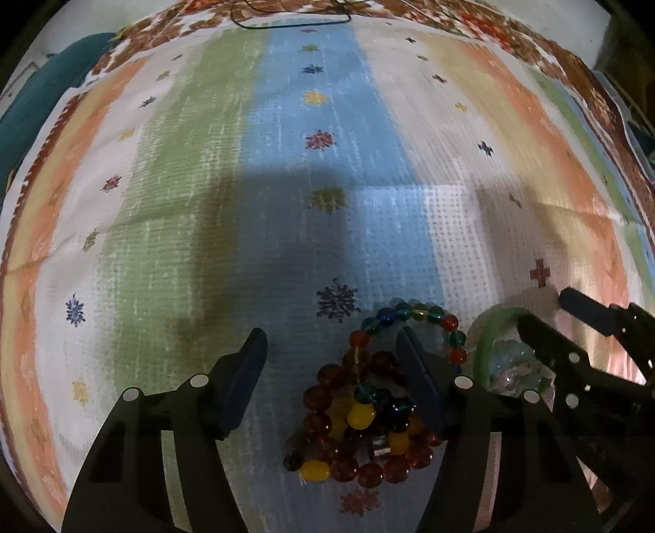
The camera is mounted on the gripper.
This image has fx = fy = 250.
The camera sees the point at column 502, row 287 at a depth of 5.2 inches.
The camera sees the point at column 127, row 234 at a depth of 5.2 inches.
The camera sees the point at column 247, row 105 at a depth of 6.8 inches.
